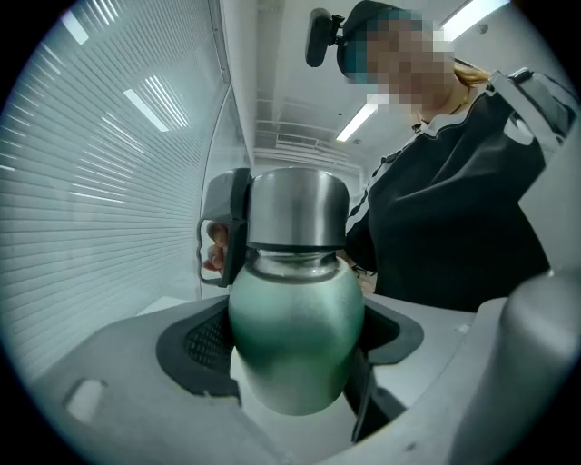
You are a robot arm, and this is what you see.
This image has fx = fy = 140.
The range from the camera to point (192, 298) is 2.4ft.
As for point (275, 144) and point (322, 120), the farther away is point (275, 144).
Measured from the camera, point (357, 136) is 8.6ft away.
